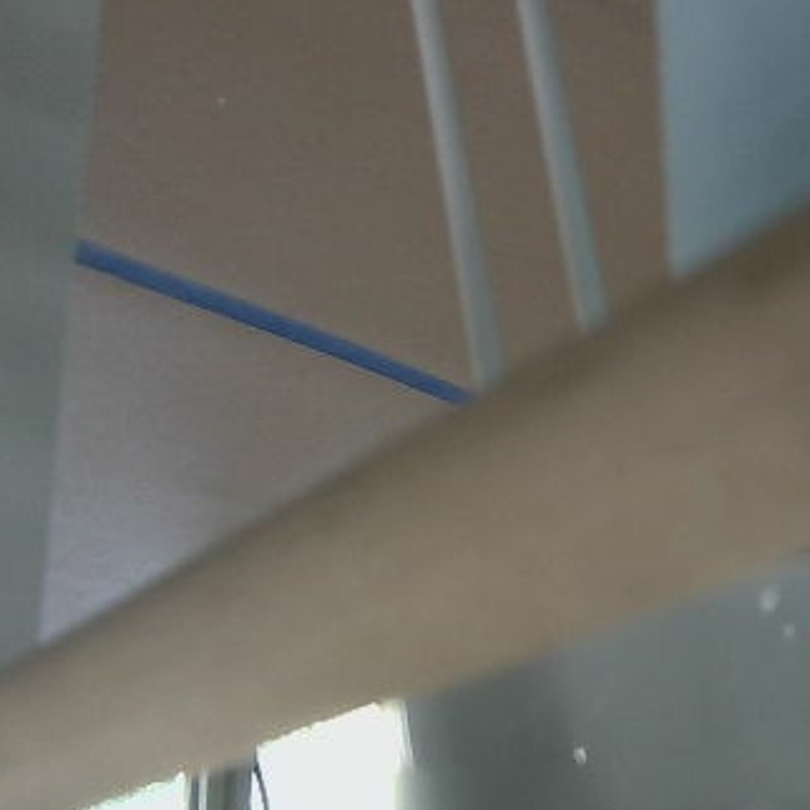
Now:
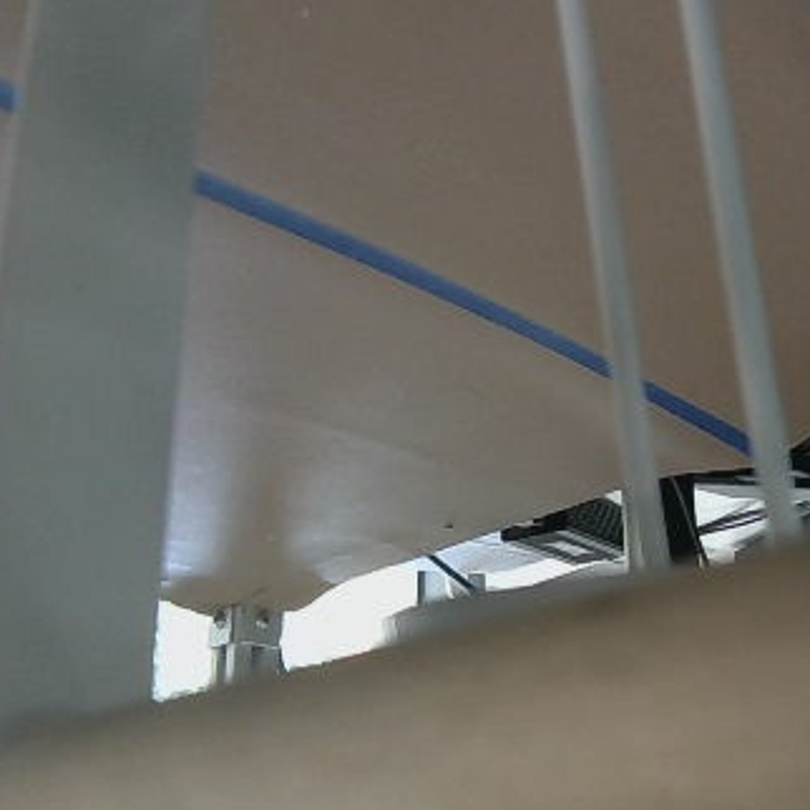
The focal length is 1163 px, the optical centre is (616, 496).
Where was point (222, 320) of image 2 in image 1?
[168, 410]
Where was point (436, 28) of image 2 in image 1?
[345, 110]
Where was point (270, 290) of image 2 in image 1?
[212, 377]
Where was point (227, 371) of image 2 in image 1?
[178, 461]
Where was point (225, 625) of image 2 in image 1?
hidden
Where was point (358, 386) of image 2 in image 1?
[308, 469]
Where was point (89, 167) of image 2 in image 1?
out of view
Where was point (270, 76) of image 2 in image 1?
[191, 165]
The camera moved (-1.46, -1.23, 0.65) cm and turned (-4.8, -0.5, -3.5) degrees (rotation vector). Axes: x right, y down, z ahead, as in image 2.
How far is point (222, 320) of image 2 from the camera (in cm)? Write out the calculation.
In image 1: (168, 410)
Lens distortion: small
Without the rotation = (168, 410) rotated by (4.8, 0.5, 3.5) degrees = (184, 284)
Shift in x = 184 - 222 = -38 px
Pixels from centre = 184 - 616 = -432 px
Depth = (focal length * move right - pixels from centre * move ahead) / shift = (1163 * (-1.46) - (-432) * 0.65) / (-38) = (-1697.98 - (-280.8)) / (-38) = -1417.18 / (-38) = 37.3 cm
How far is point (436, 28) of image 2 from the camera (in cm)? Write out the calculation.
In image 1: (345, 110)
Lens distortion: small
Without the rotation = (345, 110) rotated by (4.8, 0.5, 3.5) degrees = (375, -17)
Shift in x = 375 - 436 = -61 px
Pixels from centre = 375 - 616 = -241 px
Depth = (focal length * move right - pixels from centre * move ahead) / shift = (1163 * (-1.46) - (-241) * 0.65) / (-61) = (-1697.98 - (-156.65)) / (-61) = -1541.33 / (-61) = 25.3 cm
